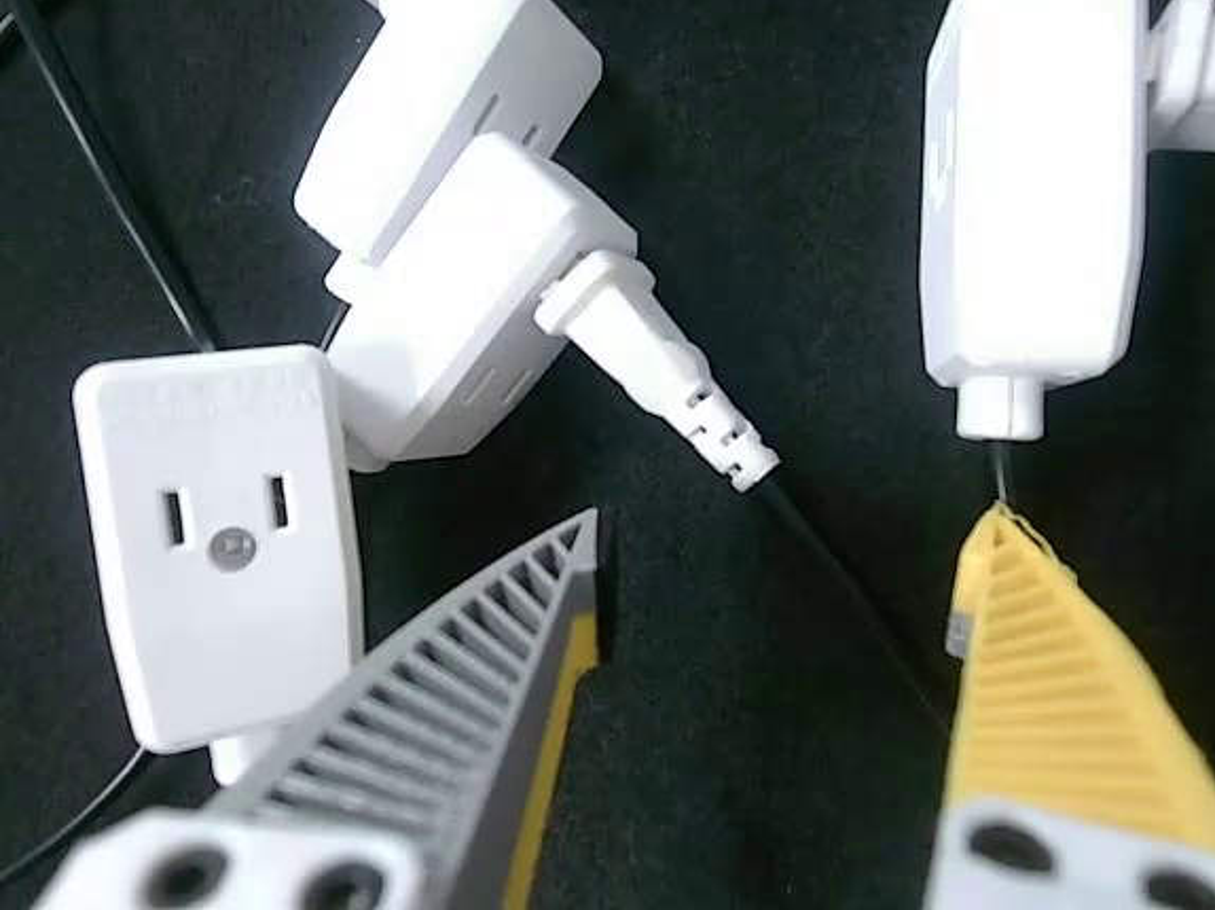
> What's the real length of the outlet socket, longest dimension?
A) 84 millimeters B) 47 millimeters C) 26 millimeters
B
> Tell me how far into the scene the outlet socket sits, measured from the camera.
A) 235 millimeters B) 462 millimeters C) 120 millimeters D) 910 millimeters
C
